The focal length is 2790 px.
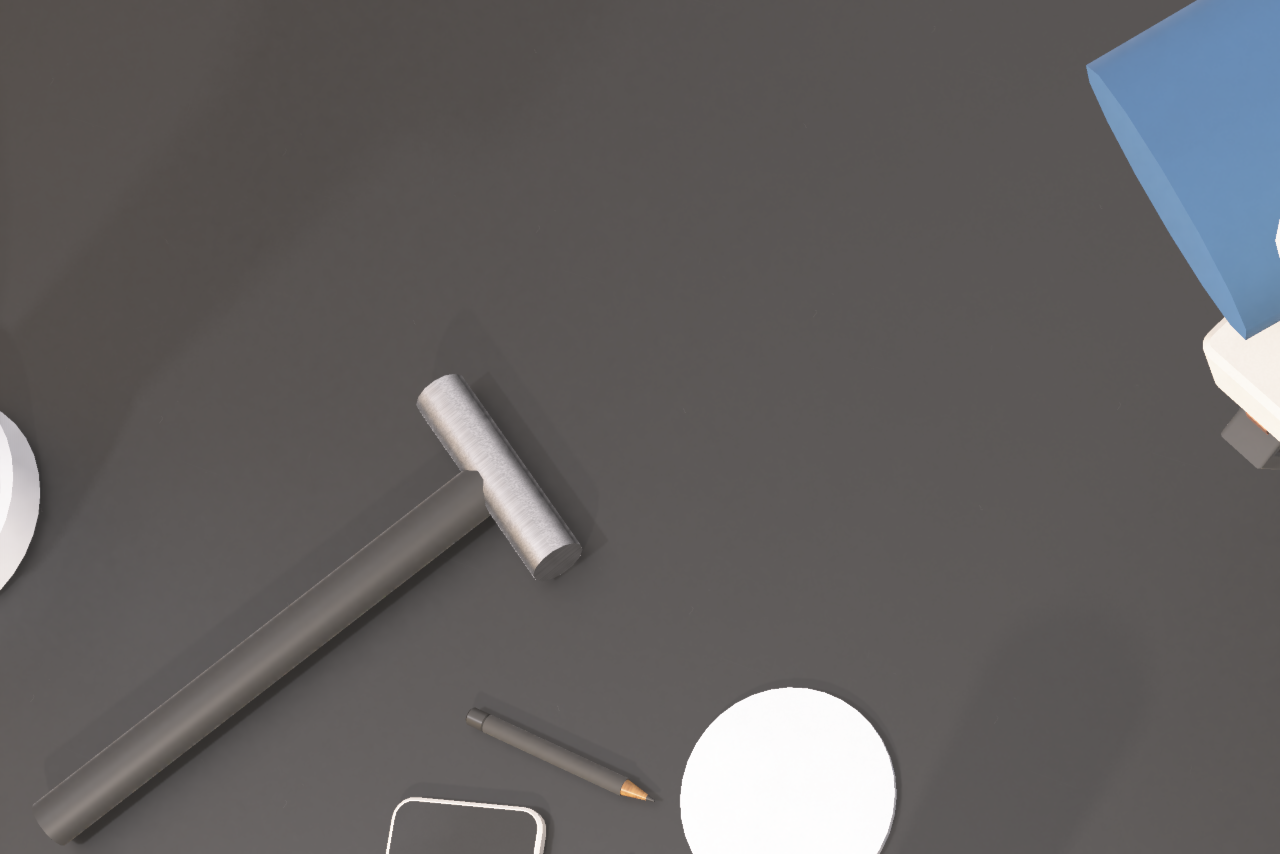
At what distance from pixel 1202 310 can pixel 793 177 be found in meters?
0.211

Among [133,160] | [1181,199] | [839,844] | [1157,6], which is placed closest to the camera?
[1181,199]

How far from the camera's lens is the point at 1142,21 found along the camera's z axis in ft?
4.322

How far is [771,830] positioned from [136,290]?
1.486ft

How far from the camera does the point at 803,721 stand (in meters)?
1.255

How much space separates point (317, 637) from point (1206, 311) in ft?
1.449

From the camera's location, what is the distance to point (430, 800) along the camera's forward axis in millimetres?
1296

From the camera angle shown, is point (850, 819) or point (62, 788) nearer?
point (850, 819)

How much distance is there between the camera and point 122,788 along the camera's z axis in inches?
52.57

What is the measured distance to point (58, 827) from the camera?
52.57 inches

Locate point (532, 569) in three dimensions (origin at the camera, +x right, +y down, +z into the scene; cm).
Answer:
(-5.0, 6.6, 130.2)

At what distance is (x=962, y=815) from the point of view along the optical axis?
1.223 meters

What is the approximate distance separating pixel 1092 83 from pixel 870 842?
462 millimetres

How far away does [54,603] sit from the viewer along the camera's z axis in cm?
140.1

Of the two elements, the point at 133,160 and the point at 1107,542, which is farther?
the point at 133,160

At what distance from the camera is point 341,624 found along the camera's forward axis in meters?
1.331

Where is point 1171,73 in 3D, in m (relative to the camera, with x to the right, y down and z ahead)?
(0.156, -0.104, 0.821)
